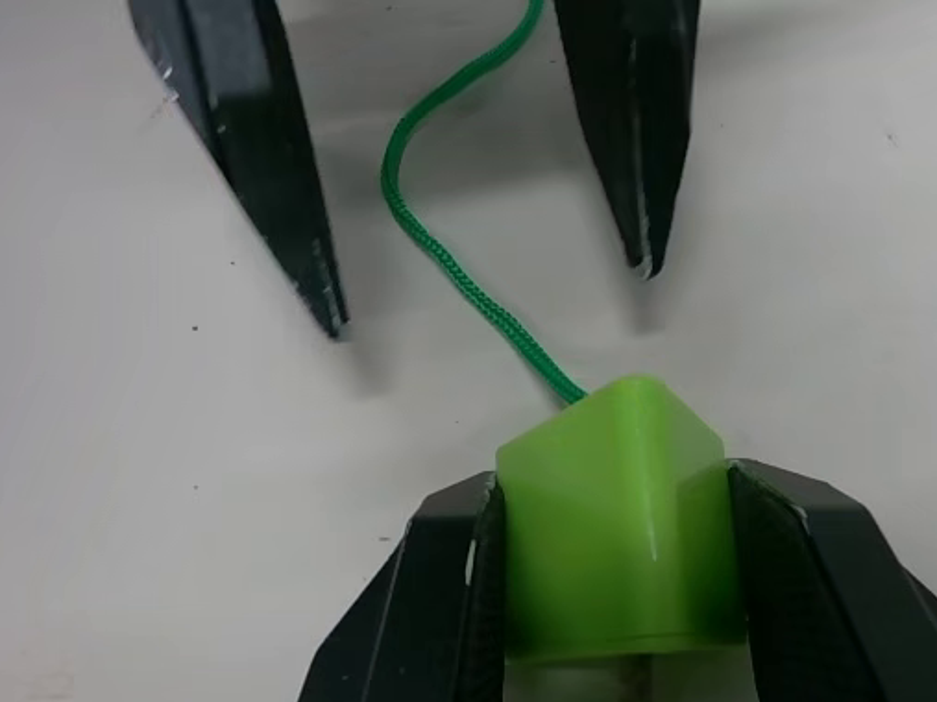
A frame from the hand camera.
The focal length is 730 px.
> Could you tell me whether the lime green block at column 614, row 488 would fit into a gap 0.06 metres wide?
Yes.
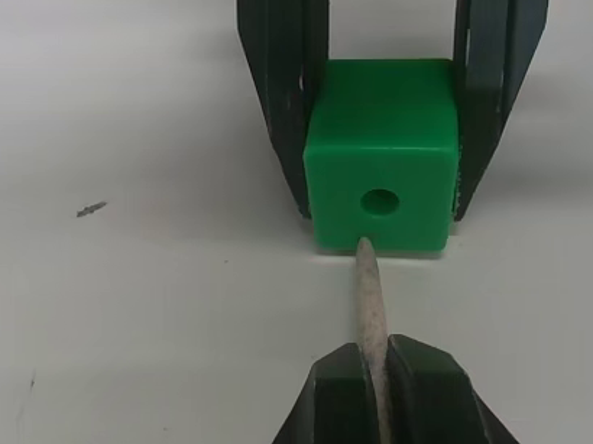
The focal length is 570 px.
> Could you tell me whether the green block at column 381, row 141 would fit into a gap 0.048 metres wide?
Yes.
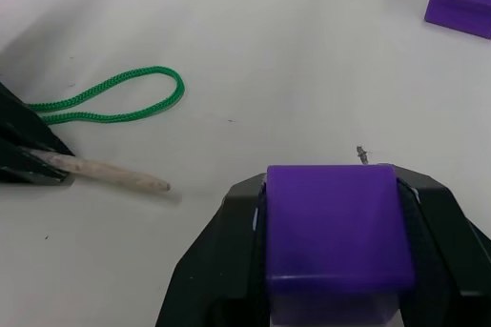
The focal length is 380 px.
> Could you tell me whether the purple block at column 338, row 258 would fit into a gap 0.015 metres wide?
No.
